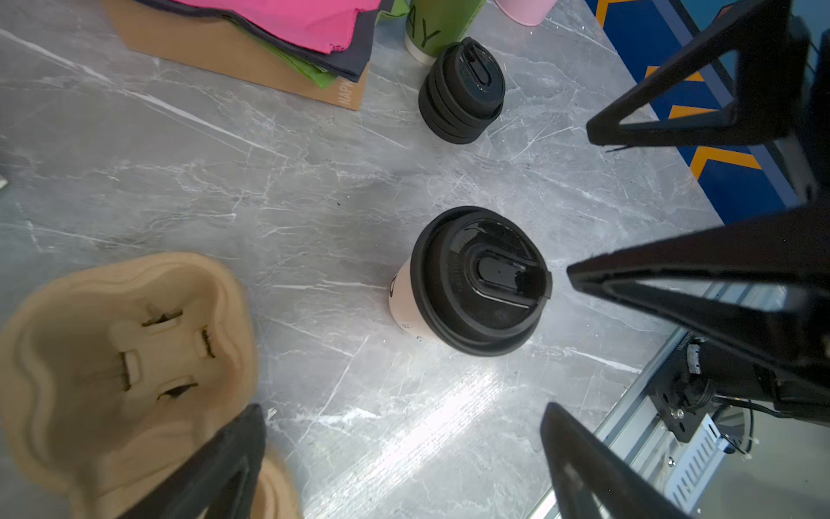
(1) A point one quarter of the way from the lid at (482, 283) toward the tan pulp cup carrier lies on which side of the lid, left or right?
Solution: left
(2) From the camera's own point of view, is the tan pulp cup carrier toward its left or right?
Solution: left
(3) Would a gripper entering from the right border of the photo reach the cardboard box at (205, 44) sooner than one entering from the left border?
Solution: no
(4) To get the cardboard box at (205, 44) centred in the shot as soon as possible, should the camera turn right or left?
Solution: left
